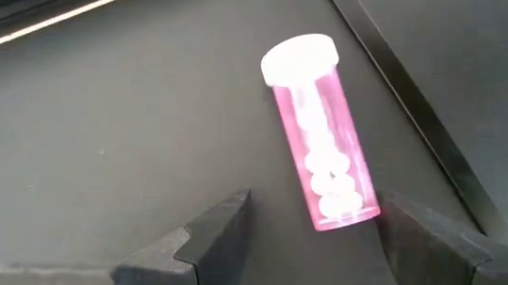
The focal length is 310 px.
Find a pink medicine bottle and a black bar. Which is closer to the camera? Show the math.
Pink medicine bottle: pixel (321, 150), depth ≈ 10.1 cm
Black bar: pixel (405, 103), depth ≈ 12.4 cm
Comparison: 10.1 < 12.4
Closer: pink medicine bottle
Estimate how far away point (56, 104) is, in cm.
11.3
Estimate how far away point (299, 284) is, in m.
0.105
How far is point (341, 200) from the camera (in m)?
0.098
